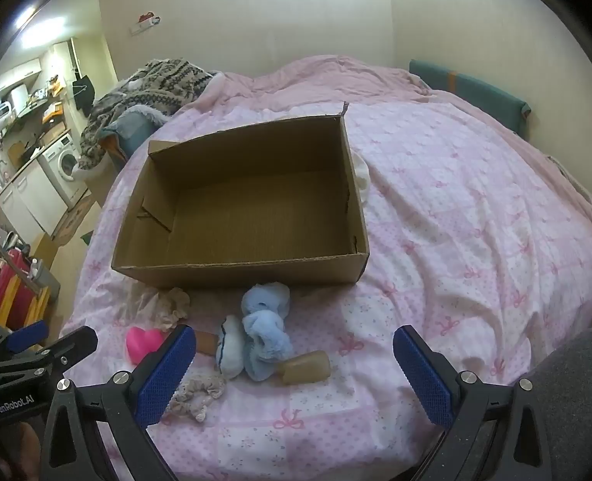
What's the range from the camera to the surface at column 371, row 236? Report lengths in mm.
about 328 mm
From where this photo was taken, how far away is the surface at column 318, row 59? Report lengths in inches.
about 47.0 in
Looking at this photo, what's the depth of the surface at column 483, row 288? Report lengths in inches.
about 8.3 in
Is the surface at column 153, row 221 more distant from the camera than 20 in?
no
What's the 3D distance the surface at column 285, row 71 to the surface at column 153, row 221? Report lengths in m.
about 1.404 m
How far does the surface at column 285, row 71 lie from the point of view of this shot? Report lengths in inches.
about 48.6 in
